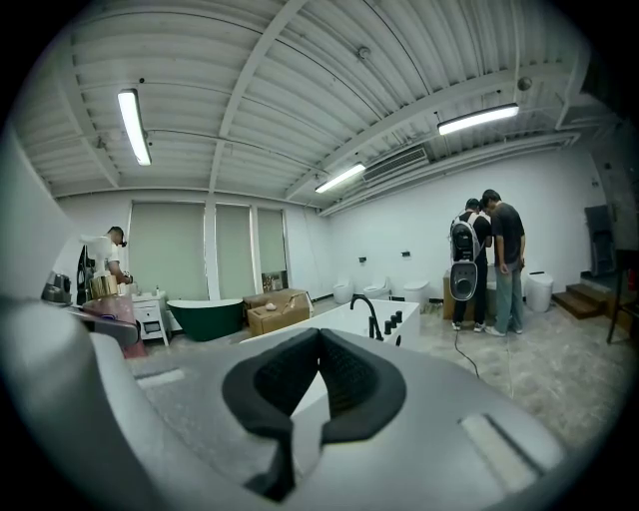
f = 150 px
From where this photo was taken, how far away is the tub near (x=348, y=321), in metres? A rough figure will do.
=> 1.57
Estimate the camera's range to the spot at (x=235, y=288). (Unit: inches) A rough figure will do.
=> 116
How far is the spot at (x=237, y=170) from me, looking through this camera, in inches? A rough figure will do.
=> 95
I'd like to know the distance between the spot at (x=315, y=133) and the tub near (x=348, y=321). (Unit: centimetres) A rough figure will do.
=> 257
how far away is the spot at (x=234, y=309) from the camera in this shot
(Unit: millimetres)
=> 2277
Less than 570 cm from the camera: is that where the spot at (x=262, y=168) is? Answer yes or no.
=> yes
